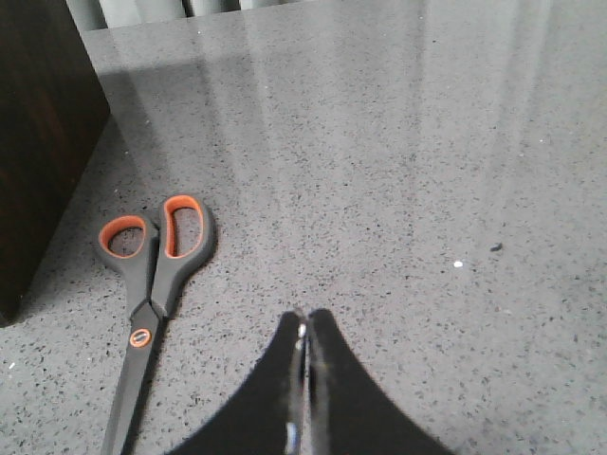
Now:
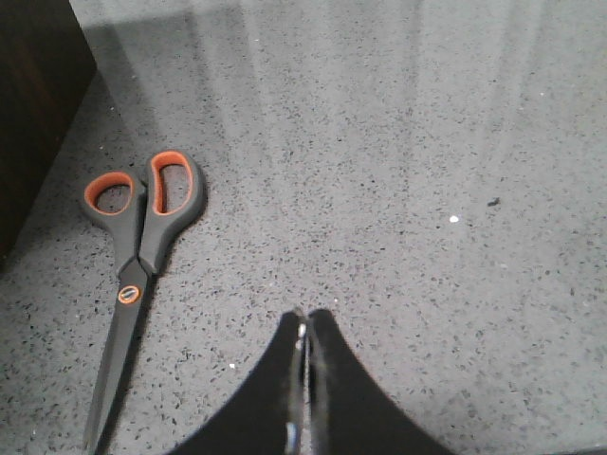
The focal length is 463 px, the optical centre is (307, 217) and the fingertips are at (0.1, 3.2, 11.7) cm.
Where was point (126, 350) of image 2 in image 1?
[137, 394]
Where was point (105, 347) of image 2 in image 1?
[116, 390]
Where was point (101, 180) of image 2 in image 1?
[115, 223]
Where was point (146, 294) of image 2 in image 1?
[156, 337]
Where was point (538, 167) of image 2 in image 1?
[539, 213]
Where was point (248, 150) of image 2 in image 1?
[256, 193]
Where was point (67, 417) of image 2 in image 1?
out of view
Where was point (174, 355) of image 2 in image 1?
[184, 400]
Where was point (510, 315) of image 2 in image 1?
[515, 361]
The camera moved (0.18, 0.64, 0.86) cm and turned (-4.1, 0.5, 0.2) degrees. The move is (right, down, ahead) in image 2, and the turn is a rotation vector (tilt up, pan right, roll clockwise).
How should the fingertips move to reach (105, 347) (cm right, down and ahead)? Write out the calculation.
Same point in image 1: (116, 390)
Lens distortion: small
With the camera's turn undone = (116, 390) rotated by (4.1, -0.5, -0.2) degrees = (116, 354)
Shift in x = 116 - 105 = 11 px
Pixels from centre = 116 - 307 = -191 px
Depth = (focal length * move right - pixels from centre * move ahead) / shift = (463 * 0.18 - (-191) * 0.86) / 11 = (83.34 - (-164.26)) / 11 = 247.6 / 11 = 22.5 cm
Right of the camera ≈ -9.7 cm
Down from the camera ≈ 6.2 cm
Offset = (right, down, depth) - fingertips = (-9.7, 6.2, 22.5) - (0.1, 3.2, 11.7) = (-9.8, 3.0, 10.8) cm
If I closed now, would that point be between the fingertips? no
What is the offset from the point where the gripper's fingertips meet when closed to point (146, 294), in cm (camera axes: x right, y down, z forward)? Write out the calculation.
Same point in image 1: (156, 337)
Lens distortion: small, but the shift is too small to rely on once the turn is undone
Depth ≈ 24.7 cm
Right of the camera = (x - centre x) * depth / focal length = (146 - 307) * 24.7 / 463 = -8.6 cm
Down from the camera = (y - centre y) * depth / focal length = (294 - 217) * 24.7 / 463 = 4.1 cm
Offset = (right, down, depth) - fingertips = (-8.6, 4.1, 24.7) - (0.1, 3.2, 11.7) = (-8.7, 0.9, 13.0) cm
If I closed now, would that point be between the fingertips? no
